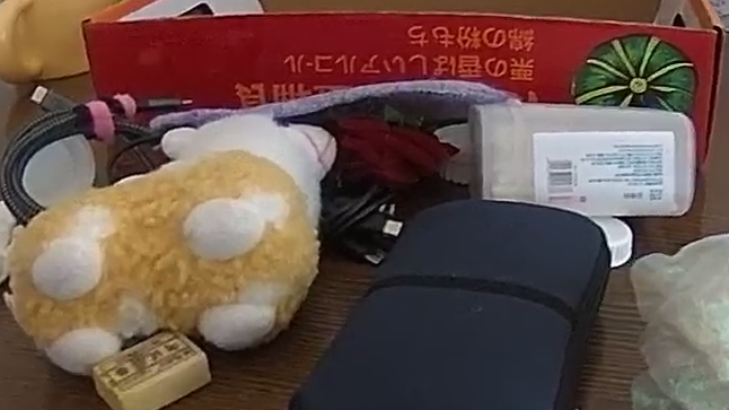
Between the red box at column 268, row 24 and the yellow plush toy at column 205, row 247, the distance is one hundred ninety-four millimetres.
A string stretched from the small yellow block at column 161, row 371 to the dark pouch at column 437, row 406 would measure ninety-two millimetres.
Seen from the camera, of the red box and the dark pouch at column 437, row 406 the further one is the red box.
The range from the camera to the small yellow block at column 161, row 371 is two hundred fifty-four millimetres.
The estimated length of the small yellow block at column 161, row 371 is thirty-four millimetres.
